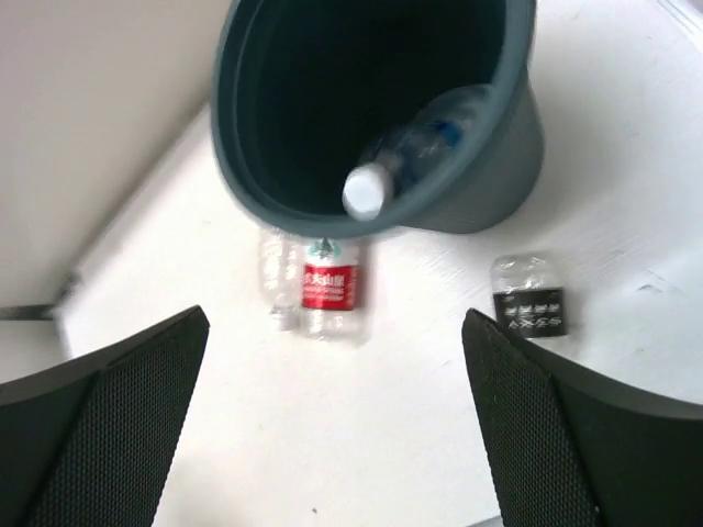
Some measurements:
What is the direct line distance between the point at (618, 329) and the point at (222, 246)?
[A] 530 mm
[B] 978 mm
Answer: [A]
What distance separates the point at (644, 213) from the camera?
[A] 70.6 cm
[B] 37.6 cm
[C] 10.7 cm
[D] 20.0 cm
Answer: [B]
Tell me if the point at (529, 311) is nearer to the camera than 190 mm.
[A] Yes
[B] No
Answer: [B]
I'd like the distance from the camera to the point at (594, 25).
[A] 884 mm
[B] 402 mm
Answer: [B]
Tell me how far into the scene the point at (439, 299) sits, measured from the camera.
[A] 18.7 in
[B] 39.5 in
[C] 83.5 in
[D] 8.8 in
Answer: [A]
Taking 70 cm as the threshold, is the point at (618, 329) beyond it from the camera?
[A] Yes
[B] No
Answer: [B]
